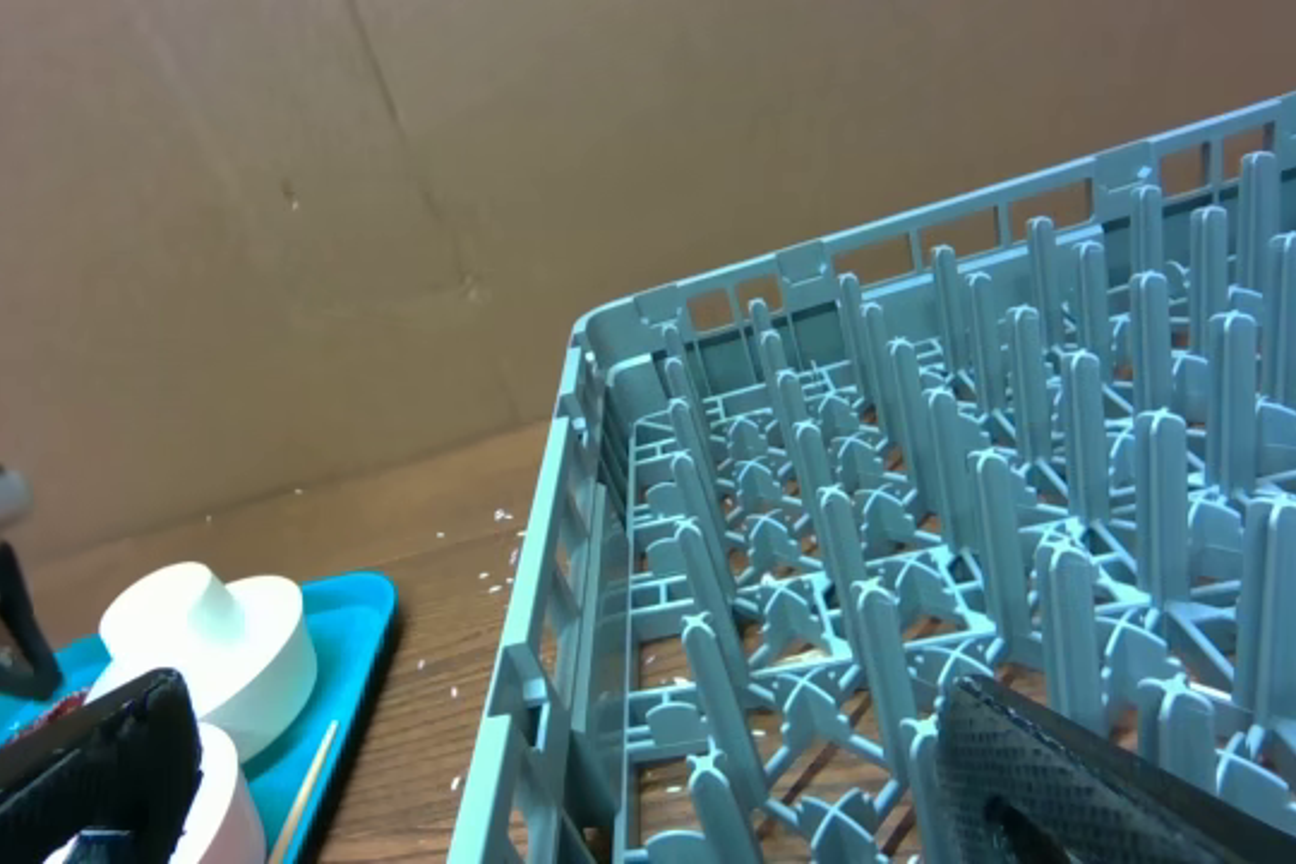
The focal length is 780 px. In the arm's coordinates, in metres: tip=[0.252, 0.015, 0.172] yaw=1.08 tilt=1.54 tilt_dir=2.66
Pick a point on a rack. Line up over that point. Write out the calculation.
Rack: pixel (956, 603)
Spot straight below the gripper: below the image
Offset right in the image ≈ 0.107 m
Offset up in the image ≈ 0.181 m
Image right, in the arm's axes = (cos(yaw), sin(yaw)) = (cos(1.08), sin(1.08)) = (0.471, 0.882)
Image up, in the arm's axes = (-sin(yaw), cos(yaw)) = (-0.882, 0.471)
Move = offset right × image right + offset up × image up = 0.107 × (0.471, 0.882) + 0.181 × (-0.882, 0.471) = (-0.109, 0.180) m
Target = tip + move = (0.252, 0.015) + (-0.109, 0.180) = (0.143, 0.195) m
Length of the move = √((-0.109)² + 0.180²) = 0.210 m
Lined up before moving (within 0.02 m)? 0.210 ≥ 0.02, so no
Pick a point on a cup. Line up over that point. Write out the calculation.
Cup: pixel (207, 646)
Spot straight below the gripper: below the image
Offset right in the image ≈ -0.231 m
Offset up in the image ≈ 0.224 m
Image right, in the arm's axes = (cos(yaw), sin(yaw)) = (cos(1.08), sin(1.08)) = (0.471, 0.882)
Image up, in the arm's axes = (-sin(yaw), cos(yaw)) = (-0.882, 0.471)
Move = offset right × image right + offset up × image up = -0.231 × (0.471, 0.882) + 0.224 × (-0.882, 0.471) = (-0.306, -0.098) m
Target = tip + move = (0.252, 0.015) + (-0.306, -0.098) = (-0.054, -0.083) m
Length of the move = √((-0.306)² + (-0.098)²) = 0.321 m
Lined up before moving (within 0.02 m)? 0.321 ≥ 0.02, so no
